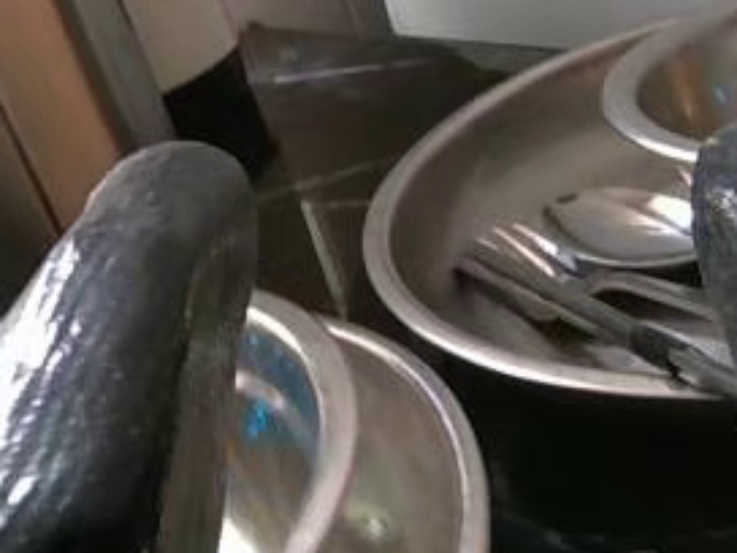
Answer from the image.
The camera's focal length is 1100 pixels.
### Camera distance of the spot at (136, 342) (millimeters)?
The range from the camera to the spot at (136, 342) is 64 mm.

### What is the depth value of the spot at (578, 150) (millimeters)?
The range from the camera to the spot at (578, 150) is 328 mm.

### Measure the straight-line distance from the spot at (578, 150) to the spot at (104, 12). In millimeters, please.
As the crow flies, the spot at (578, 150) to the spot at (104, 12) is 165 mm.

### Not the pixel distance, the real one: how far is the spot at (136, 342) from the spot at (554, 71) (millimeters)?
distance from the spot at (136, 342) to the spot at (554, 71) is roughly 281 mm

